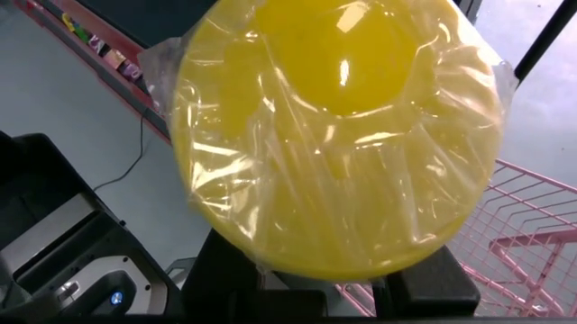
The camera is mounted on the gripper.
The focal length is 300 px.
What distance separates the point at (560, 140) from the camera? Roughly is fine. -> The point at (560, 140) sits about 119 centimeters away.
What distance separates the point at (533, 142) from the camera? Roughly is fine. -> The point at (533, 142) sits about 121 centimeters away.
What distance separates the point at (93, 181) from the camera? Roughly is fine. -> The point at (93, 181) sits about 143 centimeters away.
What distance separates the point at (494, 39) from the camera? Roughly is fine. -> The point at (494, 39) sits about 135 centimeters away.
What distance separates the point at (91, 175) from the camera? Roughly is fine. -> The point at (91, 175) sits about 145 centimeters away.
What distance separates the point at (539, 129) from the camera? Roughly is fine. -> The point at (539, 129) sits about 122 centimeters away.
